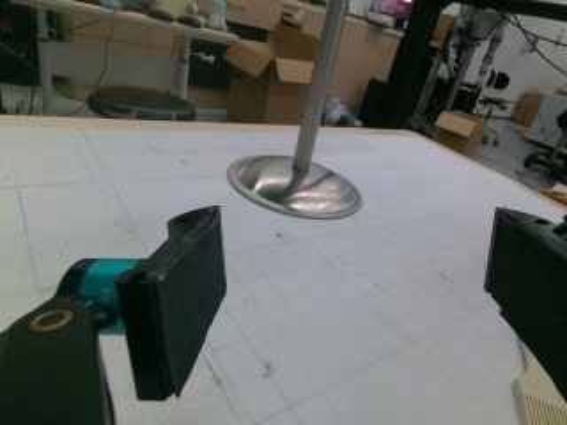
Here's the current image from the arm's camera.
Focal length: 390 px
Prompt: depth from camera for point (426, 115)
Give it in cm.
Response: 366.1 cm

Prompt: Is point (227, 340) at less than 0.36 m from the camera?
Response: yes

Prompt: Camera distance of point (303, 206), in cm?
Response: 37.6 cm

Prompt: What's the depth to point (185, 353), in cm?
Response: 7.7 cm

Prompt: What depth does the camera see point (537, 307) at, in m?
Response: 0.077 m

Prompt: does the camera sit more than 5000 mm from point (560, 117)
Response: no

